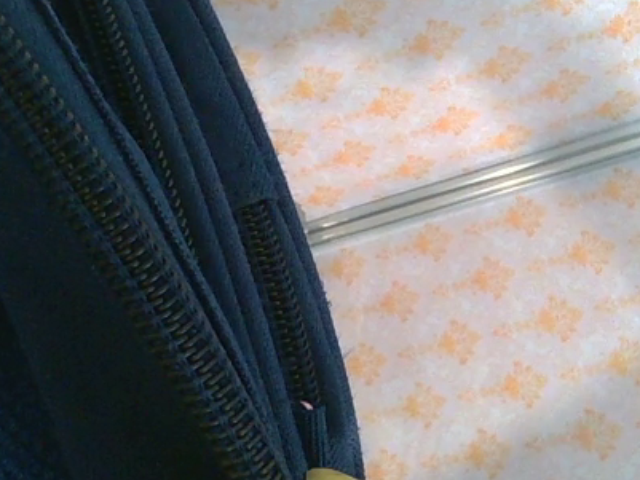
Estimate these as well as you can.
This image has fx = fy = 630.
which is nearer, the surface at (572, 447) or the surface at (192, 385)
Options: the surface at (572, 447) | the surface at (192, 385)
the surface at (192, 385)
distance from camera to the surface at (482, 453)?
Options: 74 centimeters | 51 centimeters | 109 centimeters
74 centimeters
How far away from the viewer does the surface at (562, 141) sit?
Options: 82 centimeters | 136 centimeters | 50 centimeters
82 centimeters
